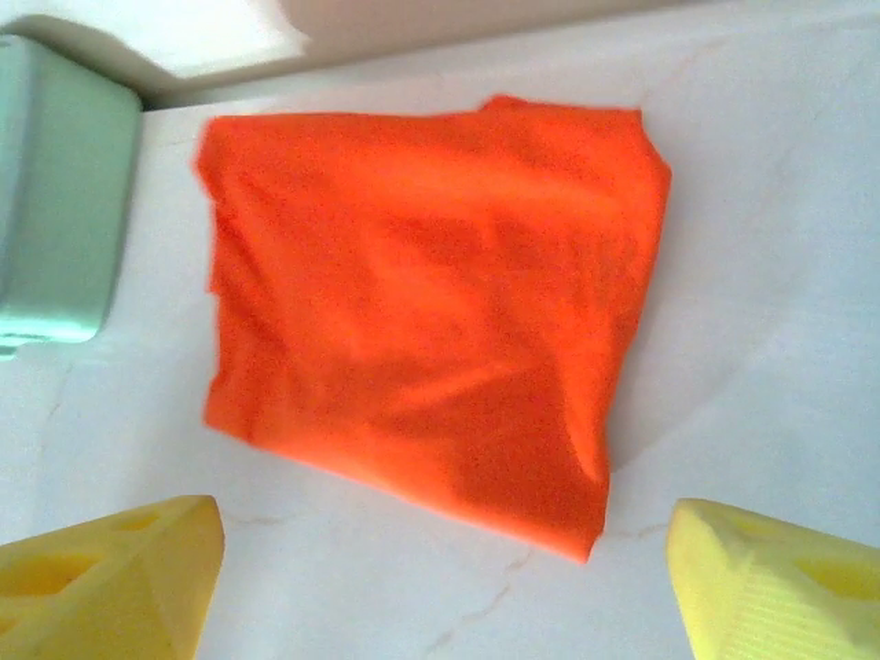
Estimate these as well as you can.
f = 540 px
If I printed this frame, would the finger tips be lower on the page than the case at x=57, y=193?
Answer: Yes.
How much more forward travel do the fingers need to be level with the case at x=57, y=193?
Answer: 32.9cm ahead.
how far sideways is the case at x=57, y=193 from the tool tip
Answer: Around 28.7cm to the left.
